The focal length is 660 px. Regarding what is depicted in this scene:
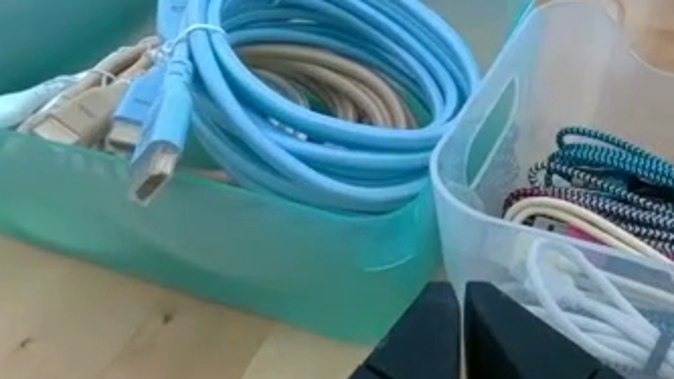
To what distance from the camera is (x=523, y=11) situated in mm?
297

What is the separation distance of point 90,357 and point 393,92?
6.71 inches

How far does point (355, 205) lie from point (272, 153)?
32mm

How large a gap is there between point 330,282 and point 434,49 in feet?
0.435

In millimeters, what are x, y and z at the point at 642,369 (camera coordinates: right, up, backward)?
(86, -51, -178)

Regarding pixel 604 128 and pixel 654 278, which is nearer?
pixel 654 278

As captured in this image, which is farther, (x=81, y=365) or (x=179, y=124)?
(x=81, y=365)

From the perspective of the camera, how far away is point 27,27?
363 mm

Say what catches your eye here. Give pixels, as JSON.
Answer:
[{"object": "coiled light-blue USB cable", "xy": [330, 69]}]

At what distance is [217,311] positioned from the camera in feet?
0.832

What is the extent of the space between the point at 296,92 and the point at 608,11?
23.1 centimetres

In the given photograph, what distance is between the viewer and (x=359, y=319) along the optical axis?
0.742 feet

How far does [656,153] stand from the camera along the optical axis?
0.998ft

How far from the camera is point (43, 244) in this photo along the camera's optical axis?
0.284 meters

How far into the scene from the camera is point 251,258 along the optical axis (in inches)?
8.78

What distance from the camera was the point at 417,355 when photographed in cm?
7.7

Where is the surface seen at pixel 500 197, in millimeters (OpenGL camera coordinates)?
(67, -3, -261)
